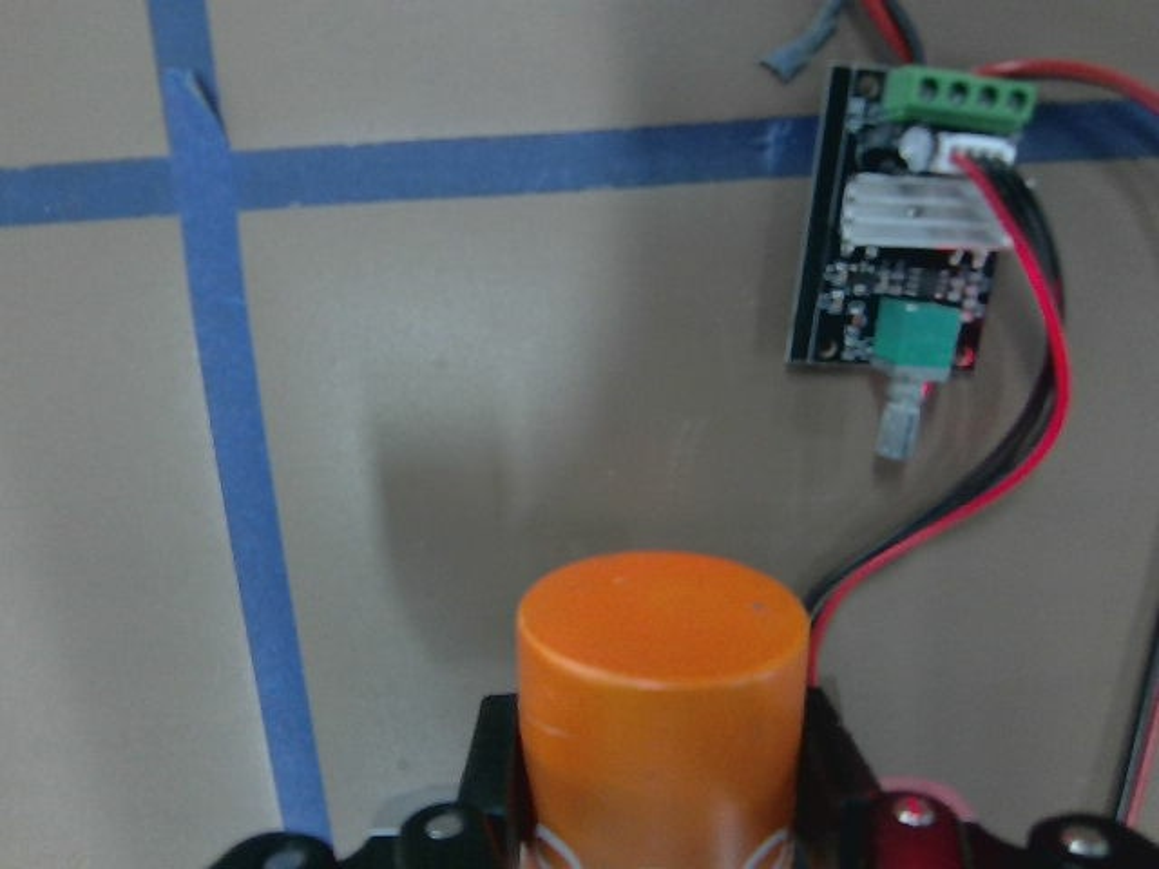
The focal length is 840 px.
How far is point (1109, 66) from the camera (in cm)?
14.4
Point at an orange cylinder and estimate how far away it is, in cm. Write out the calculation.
Position in the image: (661, 659)
Opposite edges: (520, 710), (801, 710)
Span in the image = 801 − 520 = 281 px
Physical span ≈ 4.1 cm
Distance from the camera = focal length × physical span ÷ span in the image = 840 × 4.1 ÷ 281 = 12.3 cm
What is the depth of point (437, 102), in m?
0.145
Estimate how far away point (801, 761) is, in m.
0.127
